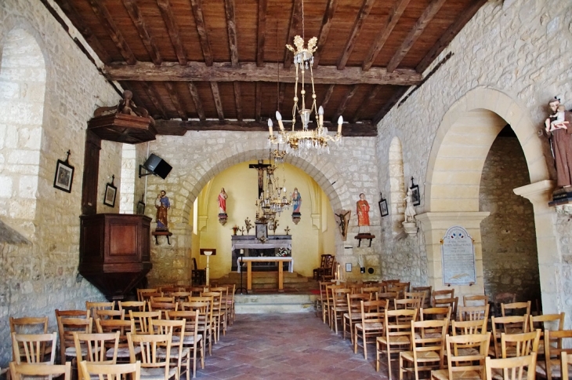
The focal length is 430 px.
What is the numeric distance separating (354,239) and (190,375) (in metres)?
6.26

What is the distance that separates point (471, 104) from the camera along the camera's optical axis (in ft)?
19.6

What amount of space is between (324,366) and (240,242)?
32.9 feet

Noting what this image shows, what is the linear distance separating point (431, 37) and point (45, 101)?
5486mm

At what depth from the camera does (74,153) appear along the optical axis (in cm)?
628

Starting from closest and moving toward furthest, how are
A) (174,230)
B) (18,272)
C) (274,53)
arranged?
(18,272) → (274,53) → (174,230)

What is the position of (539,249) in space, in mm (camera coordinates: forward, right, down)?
(4602, 2720, 635)

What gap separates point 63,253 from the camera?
19.0 ft

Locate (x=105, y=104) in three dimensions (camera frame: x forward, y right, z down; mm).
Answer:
(7527, -3170, -1492)

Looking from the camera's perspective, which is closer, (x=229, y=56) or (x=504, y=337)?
(x=504, y=337)

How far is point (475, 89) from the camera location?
5871 mm

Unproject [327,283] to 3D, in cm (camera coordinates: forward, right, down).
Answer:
(849, 83, 184)

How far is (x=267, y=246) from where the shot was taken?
12.8 m

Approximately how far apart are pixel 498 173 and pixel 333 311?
16.0 feet

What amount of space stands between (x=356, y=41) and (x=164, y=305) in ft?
15.2

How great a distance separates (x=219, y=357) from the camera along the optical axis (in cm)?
545

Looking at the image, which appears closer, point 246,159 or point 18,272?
point 18,272

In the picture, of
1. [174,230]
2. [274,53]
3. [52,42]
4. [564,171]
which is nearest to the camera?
[564,171]

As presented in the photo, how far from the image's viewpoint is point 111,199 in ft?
25.2

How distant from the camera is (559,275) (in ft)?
14.3

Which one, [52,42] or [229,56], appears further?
[229,56]

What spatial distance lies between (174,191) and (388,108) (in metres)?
5.24

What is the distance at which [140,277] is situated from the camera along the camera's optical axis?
6801 millimetres
